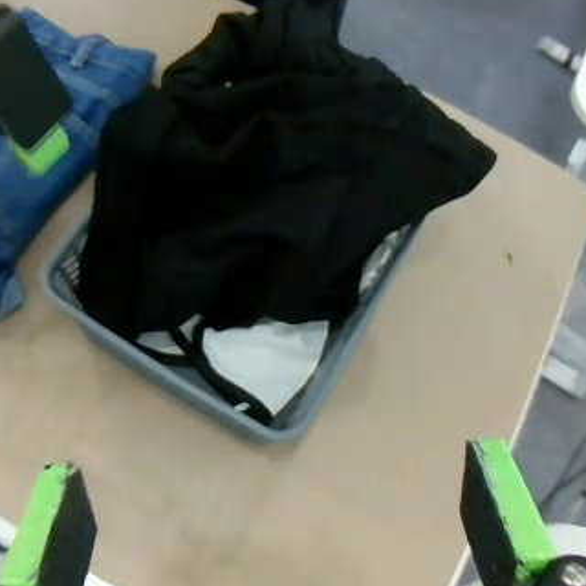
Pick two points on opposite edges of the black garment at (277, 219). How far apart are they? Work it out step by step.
Real size ≈ 22.8 cm
Edges: (147, 91), (357, 298)
Apparent size = √((357 - 147)² + (298 - 91)²) = 295 px
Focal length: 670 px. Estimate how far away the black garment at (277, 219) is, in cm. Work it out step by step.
Distance = focal length × real size / apparent size = 670 × 22.8 / 295 = 51.8 cm
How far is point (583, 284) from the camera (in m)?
1.238
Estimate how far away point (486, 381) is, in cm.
61.6
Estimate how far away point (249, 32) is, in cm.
53.3
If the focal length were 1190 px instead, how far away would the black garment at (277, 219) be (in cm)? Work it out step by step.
Distance = focal length × real size / apparent size = 1190 × 22.8 / 295 = 92.0 cm
